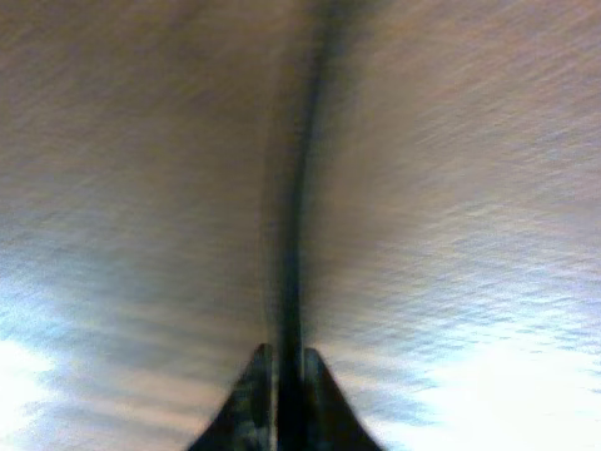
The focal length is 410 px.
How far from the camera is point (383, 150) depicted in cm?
9.4

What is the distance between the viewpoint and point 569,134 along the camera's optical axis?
0.090 metres

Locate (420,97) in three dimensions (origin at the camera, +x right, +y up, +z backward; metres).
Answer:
(0.027, 0.029, -0.091)

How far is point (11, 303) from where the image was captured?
10.9 cm

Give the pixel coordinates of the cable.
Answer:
(297, 199)

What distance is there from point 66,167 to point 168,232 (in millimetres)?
31

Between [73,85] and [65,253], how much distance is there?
1.68 inches

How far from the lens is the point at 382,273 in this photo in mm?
99

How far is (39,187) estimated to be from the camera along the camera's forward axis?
0.336ft

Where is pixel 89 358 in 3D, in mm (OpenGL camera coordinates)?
(-58, -37, -110)

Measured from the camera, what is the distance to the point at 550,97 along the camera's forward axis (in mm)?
89

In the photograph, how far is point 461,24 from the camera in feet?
0.287

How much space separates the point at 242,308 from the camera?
0.339 ft

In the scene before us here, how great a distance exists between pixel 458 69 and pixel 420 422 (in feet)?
0.282

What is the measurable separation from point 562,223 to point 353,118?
0.174 ft
